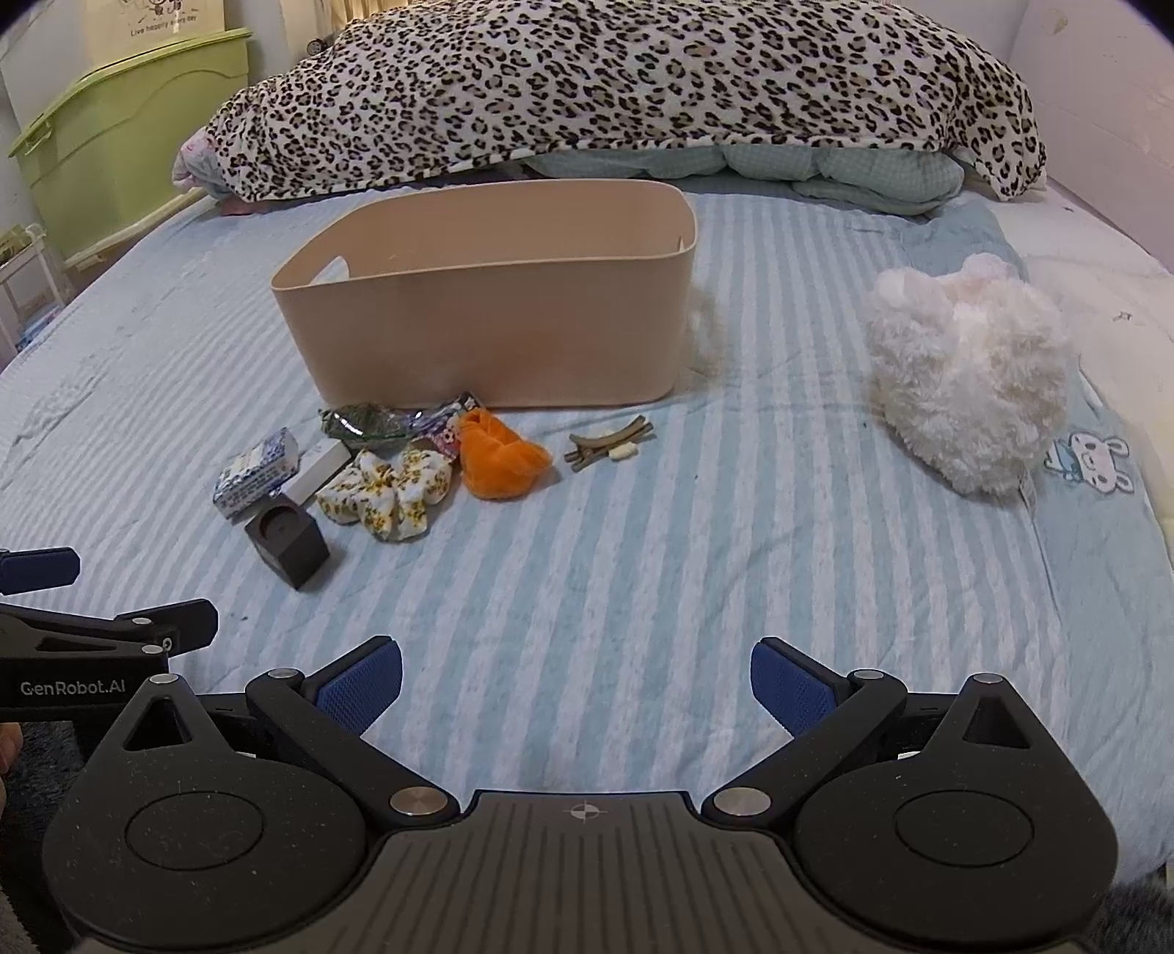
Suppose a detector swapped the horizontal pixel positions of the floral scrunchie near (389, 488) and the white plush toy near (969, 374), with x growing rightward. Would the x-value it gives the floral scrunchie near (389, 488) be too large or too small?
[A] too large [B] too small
A

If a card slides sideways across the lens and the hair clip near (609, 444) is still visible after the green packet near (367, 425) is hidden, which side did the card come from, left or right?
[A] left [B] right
A

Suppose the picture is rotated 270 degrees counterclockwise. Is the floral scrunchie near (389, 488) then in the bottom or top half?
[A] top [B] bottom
A

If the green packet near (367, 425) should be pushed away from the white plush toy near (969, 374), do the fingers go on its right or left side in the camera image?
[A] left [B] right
B

